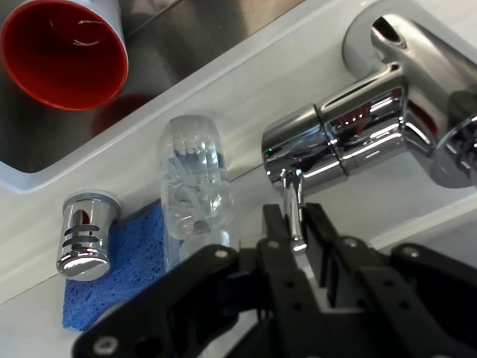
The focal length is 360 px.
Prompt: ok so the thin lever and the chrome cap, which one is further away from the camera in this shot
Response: The chrome cap.

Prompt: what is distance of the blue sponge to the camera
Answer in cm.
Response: 27.1 cm.

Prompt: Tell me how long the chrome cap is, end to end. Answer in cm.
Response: 6.9 cm.

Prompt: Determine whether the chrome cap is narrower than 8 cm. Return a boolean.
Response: True

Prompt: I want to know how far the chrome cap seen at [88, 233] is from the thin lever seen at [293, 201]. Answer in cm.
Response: 16.4 cm.

